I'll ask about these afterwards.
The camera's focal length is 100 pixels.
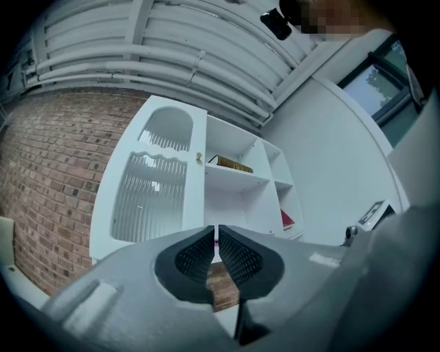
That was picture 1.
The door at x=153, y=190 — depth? around 260 millimetres
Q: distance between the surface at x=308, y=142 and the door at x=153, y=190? around 1319 millimetres
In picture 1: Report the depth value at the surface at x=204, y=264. around 84 millimetres
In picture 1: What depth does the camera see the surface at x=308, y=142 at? around 856 millimetres
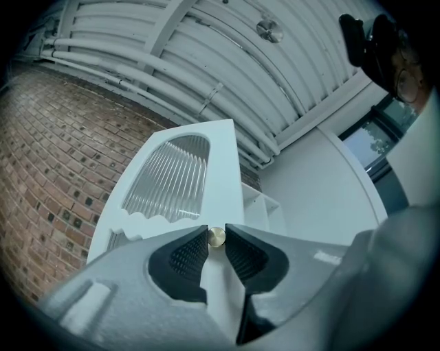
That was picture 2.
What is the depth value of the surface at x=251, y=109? around 1135 millimetres
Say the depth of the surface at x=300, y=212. around 877 millimetres
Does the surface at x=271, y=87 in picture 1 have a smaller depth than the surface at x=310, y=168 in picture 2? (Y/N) N
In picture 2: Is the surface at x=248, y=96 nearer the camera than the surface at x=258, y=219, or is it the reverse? the surface at x=258, y=219
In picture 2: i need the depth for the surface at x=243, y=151 around 1210 millimetres
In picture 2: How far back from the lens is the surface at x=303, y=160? around 1065 millimetres
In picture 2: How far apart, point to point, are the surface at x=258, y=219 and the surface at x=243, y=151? around 827 millimetres
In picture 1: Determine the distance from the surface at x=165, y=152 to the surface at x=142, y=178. around 109 millimetres
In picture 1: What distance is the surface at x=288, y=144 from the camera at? around 1074 millimetres
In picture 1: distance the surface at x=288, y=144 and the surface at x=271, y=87 around 881 millimetres
